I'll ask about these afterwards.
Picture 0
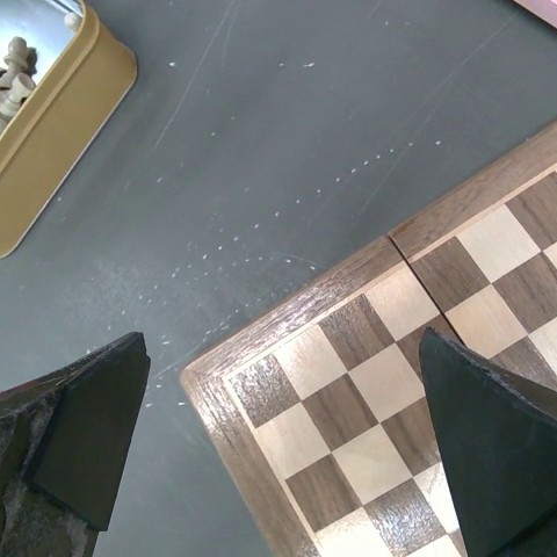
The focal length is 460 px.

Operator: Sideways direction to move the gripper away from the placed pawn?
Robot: right
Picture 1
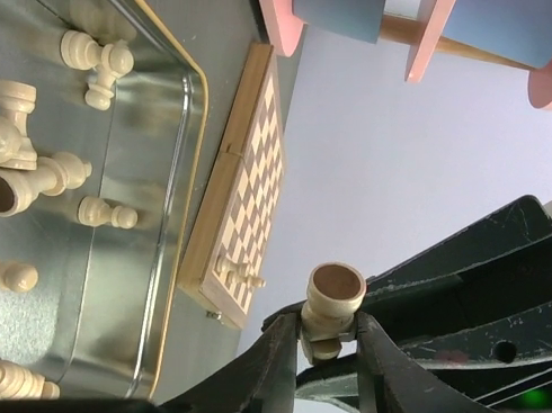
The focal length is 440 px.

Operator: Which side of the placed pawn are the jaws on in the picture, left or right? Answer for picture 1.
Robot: right
